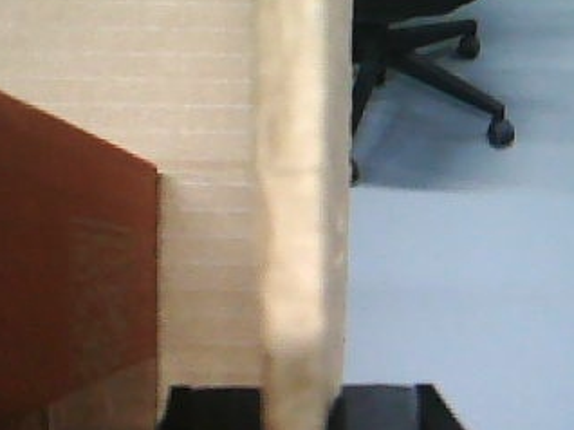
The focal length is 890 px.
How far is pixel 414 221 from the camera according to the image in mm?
1523

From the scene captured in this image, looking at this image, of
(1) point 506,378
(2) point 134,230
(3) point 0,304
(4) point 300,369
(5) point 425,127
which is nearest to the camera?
(4) point 300,369

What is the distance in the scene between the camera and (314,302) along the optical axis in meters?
0.09

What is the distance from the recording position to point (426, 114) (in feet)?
5.62

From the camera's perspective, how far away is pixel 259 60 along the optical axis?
0.10m

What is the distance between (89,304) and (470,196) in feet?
4.59

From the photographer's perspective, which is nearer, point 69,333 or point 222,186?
point 69,333

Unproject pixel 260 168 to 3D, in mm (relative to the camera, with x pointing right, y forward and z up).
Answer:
(-3, 99, 5)

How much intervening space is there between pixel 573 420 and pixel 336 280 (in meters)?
1.27

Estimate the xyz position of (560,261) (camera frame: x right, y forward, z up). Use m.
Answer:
(0.448, 1.451, -0.075)

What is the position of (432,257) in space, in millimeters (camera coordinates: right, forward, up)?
(242, 1470, -70)

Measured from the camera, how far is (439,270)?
57.20 inches

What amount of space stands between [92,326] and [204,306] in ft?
0.23

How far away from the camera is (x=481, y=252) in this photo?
147.4 cm

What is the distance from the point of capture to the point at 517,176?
1.58 meters

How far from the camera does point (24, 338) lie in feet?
0.56

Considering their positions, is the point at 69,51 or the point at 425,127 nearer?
the point at 69,51

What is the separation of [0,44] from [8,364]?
0.15 metres

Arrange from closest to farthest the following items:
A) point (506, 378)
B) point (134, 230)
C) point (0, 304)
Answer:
point (0, 304), point (134, 230), point (506, 378)

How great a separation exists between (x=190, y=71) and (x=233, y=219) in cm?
4.9

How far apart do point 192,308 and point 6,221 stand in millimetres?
113

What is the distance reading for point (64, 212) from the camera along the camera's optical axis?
0.19 meters

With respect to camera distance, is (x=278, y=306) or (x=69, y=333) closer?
(x=278, y=306)
